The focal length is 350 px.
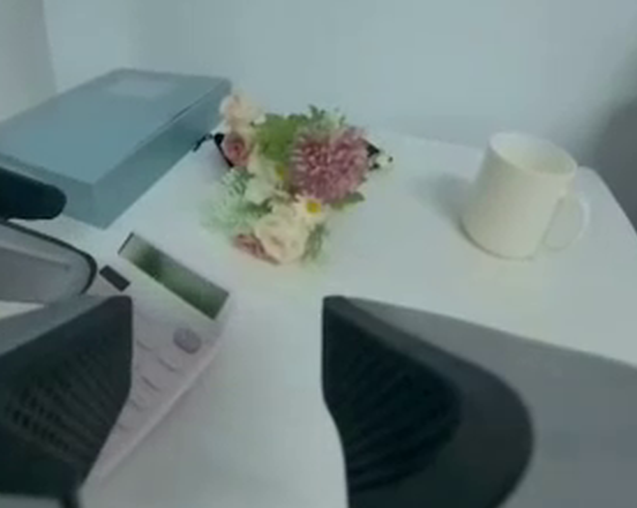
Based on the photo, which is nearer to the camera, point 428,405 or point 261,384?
point 428,405

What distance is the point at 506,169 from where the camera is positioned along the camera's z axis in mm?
293

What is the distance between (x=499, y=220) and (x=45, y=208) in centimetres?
36.7

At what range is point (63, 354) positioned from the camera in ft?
0.247

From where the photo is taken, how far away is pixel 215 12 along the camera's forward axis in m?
0.481

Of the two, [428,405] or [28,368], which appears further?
[428,405]

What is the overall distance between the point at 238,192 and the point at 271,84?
0.344 m

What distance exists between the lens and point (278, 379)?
240mm

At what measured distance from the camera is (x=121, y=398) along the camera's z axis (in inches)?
4.27

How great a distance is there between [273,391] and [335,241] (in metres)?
0.154

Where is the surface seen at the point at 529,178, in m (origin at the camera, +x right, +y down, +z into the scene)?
(0.177, -0.050, 0.282)

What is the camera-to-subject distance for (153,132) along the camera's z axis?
1.101ft

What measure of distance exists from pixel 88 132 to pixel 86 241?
0.135m

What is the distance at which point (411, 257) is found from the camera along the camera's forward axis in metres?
0.336

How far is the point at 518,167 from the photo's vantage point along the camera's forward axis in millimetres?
284

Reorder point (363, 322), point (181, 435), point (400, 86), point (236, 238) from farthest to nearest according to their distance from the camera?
1. point (400, 86)
2. point (236, 238)
3. point (181, 435)
4. point (363, 322)

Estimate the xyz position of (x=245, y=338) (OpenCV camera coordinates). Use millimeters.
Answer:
(-49, 62, 258)

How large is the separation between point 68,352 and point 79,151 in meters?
0.306

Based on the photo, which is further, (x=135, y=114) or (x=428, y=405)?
(x=135, y=114)

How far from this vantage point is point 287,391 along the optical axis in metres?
0.235

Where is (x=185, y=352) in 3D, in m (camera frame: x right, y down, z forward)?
(-0.075, 0.062, 0.206)

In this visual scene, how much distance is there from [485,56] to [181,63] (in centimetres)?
53.6

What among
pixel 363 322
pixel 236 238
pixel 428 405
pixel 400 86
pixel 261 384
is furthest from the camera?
pixel 400 86
